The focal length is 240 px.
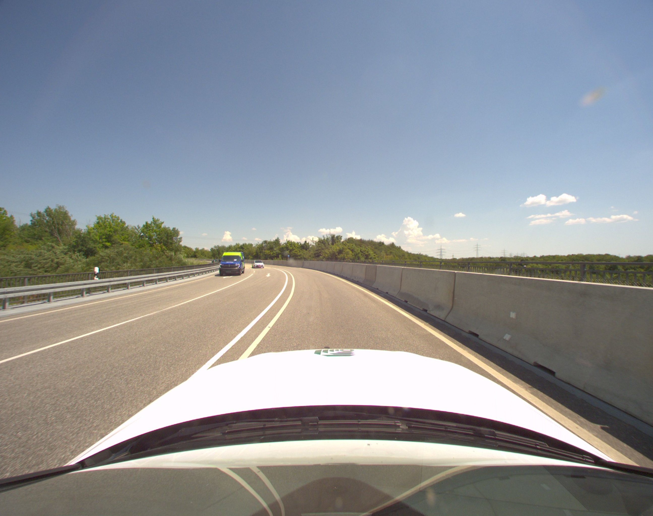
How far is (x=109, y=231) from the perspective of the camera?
52044 millimetres

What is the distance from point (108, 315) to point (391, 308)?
8.30m

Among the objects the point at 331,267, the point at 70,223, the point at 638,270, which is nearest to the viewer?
the point at 638,270

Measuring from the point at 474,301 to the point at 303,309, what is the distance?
4.44m

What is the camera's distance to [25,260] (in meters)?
45.1

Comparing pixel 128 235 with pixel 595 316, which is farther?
pixel 128 235

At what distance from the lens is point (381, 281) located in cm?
1155

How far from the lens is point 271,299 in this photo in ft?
30.2

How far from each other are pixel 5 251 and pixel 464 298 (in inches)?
3090

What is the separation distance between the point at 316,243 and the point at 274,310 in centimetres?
4837

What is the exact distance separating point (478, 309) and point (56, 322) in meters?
10.2

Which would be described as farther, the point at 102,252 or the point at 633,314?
the point at 102,252

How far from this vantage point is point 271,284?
1574 cm

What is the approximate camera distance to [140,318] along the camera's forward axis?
6824 millimetres

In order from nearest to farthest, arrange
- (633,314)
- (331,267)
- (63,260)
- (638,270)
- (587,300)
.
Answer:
(633,314) < (587,300) < (638,270) < (331,267) < (63,260)

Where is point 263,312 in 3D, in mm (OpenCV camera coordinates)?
(-1954, 1589, 7073)

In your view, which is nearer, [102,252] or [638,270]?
[638,270]

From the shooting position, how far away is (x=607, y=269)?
16.9 feet

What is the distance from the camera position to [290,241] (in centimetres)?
7665

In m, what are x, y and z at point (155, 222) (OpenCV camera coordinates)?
(-40.39, -7.75, 56.08)

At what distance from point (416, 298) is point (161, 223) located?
6620cm

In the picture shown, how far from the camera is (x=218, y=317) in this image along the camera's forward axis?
6632 mm

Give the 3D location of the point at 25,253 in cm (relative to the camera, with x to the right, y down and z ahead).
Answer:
(-5826, -67, 4653)
